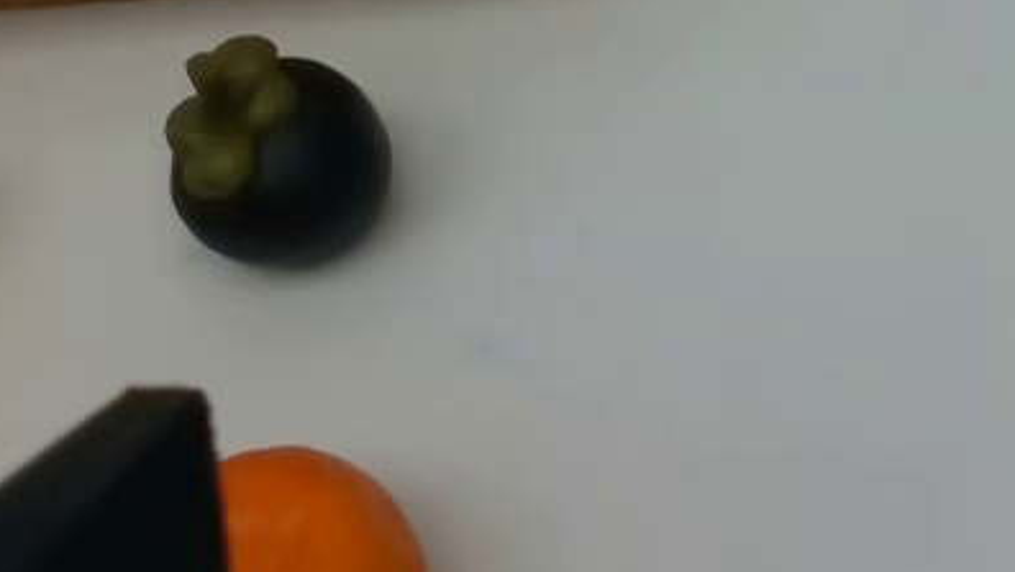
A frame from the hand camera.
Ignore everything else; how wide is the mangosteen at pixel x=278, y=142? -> Around 6.5 cm
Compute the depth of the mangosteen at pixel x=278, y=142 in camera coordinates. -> Around 44.3 cm
